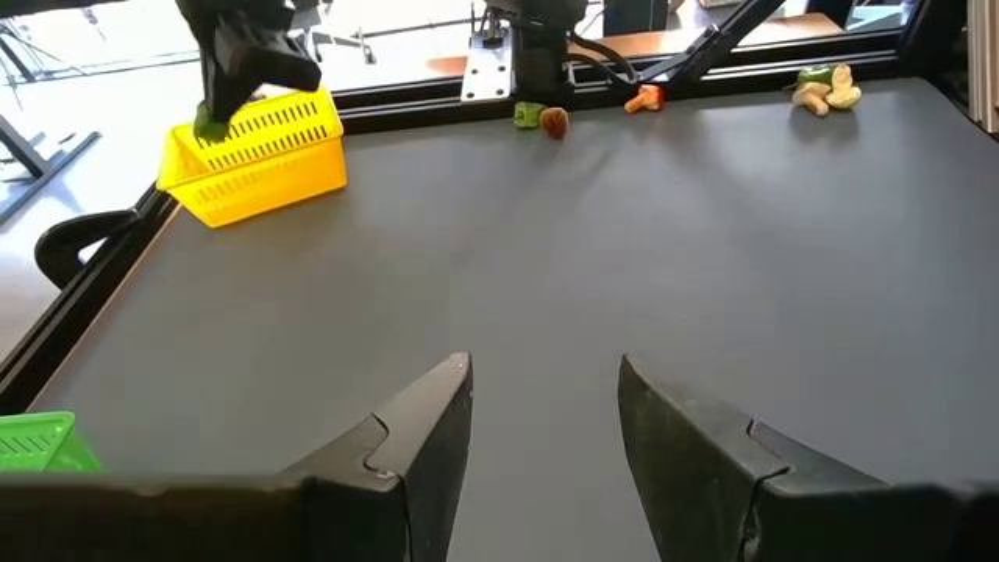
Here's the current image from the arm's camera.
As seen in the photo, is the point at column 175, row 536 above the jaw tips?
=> no
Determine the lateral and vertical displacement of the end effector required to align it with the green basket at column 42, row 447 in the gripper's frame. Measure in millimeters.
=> left 250, down 112
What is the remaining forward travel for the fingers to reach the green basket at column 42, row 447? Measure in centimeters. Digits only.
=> 11.8
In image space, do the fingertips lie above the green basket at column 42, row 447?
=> yes
